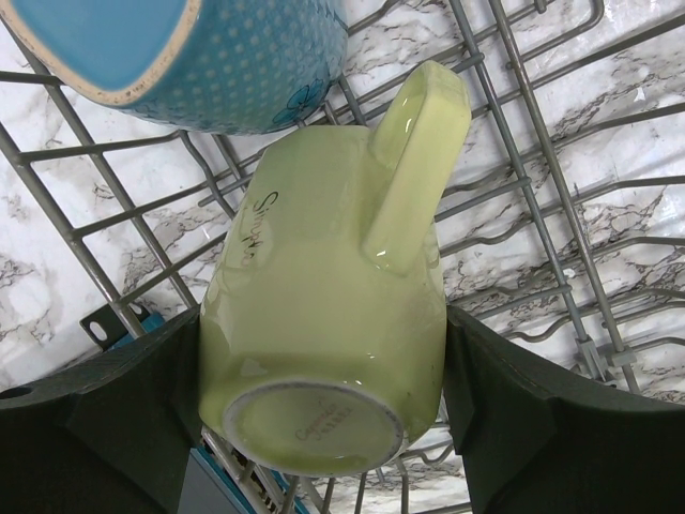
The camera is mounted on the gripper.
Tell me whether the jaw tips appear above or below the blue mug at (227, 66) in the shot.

The jaw tips appear below the blue mug at (227, 66) in the shot.

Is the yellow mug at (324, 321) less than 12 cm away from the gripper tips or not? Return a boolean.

true

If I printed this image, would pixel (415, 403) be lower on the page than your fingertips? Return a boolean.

True.

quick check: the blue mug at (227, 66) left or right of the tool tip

Should be left.

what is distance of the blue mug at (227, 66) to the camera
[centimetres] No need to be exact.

Depth: 11 cm.

